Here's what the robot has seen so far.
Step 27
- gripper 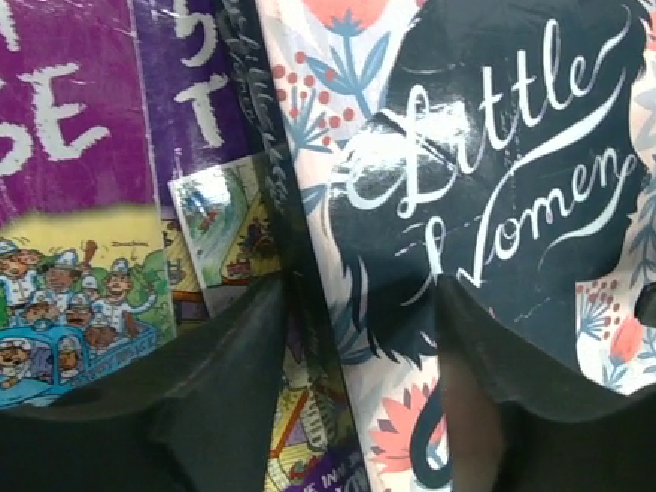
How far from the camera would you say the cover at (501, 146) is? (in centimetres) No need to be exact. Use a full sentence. Along the camera's viewing axis, the cover at (501, 146) is 15 cm out.
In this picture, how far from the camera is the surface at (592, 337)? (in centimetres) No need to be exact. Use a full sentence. From where the picture was taken, the surface at (592, 337) is about 19 cm away.
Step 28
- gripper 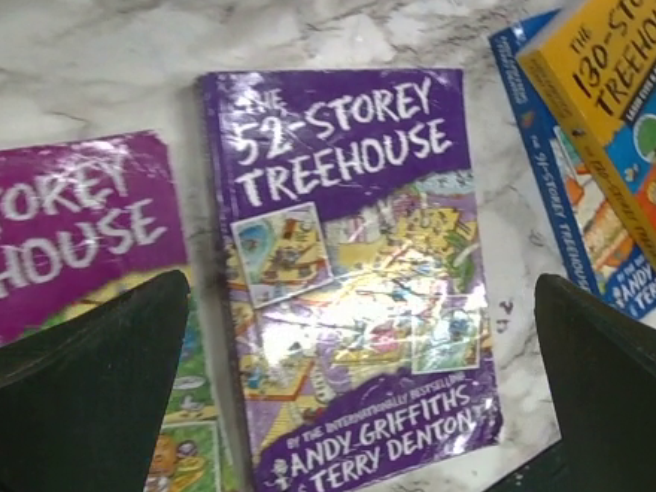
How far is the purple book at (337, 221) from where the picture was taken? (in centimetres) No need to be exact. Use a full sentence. Seen from the camera, the purple book at (337, 221) lies at a depth of 27 cm.
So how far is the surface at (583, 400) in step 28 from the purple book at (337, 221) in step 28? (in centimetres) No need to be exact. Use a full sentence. The 3D distance between the surface at (583, 400) in step 28 and the purple book at (337, 221) in step 28 comes to 17 cm.
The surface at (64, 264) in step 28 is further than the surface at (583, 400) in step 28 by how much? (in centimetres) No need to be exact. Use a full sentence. Depth-wise, the surface at (64, 264) in step 28 exceeds the surface at (583, 400) in step 28 by 12 cm.
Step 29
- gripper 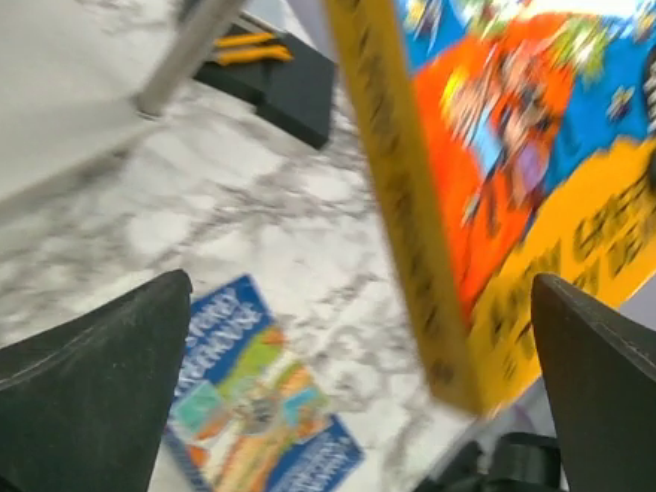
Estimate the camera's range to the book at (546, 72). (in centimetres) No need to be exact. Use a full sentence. The picture puts the book at (546, 72) at a depth of 14 cm.
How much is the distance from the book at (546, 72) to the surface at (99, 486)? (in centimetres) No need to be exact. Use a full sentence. The straight-line distance between the book at (546, 72) and the surface at (99, 486) is 13 cm.
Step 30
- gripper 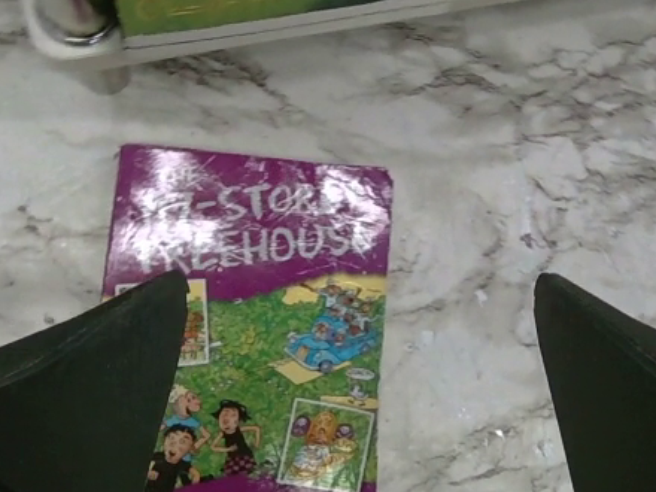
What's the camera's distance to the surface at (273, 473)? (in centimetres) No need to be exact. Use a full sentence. In camera coordinates, the surface at (273, 473) has a depth of 27 cm.
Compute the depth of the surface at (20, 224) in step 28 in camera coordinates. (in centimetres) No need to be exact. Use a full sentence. The camera sees the surface at (20, 224) in step 28 at a depth of 22 cm.
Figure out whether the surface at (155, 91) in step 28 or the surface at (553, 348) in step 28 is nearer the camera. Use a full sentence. Of the surface at (553, 348) in step 28 and the surface at (155, 91) in step 28, the camera is closer to the surface at (553, 348) in step 28.
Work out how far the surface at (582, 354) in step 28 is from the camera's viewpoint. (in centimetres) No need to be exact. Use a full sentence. As far as I can tell, the surface at (582, 354) in step 28 is 11 cm from the camera.
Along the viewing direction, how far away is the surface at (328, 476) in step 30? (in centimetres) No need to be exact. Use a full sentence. In camera coordinates, the surface at (328, 476) in step 30 has a depth of 28 cm.
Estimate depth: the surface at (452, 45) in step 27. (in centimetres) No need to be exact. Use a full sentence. The surface at (452, 45) in step 27 has a depth from the camera of 14 cm.
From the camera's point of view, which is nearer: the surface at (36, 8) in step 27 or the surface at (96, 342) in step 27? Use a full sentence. Weighing the surface at (36, 8) in step 27 against the surface at (96, 342) in step 27 for camera distance, the nearer is the surface at (36, 8) in step 27.
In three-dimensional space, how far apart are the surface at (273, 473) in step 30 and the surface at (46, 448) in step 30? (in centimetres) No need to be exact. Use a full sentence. Measured in 3D, the distance from the surface at (273, 473) in step 30 to the surface at (46, 448) in step 30 is 19 cm.
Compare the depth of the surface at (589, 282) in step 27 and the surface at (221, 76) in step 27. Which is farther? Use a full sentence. Between the surface at (589, 282) in step 27 and the surface at (221, 76) in step 27, the more distant from the lens is the surface at (589, 282) in step 27.
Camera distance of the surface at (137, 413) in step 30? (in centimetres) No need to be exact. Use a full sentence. The camera sees the surface at (137, 413) in step 30 at a depth of 12 cm.
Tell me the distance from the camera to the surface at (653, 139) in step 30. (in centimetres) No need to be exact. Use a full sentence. In camera coordinates, the surface at (653, 139) in step 30 has a depth of 37 cm.
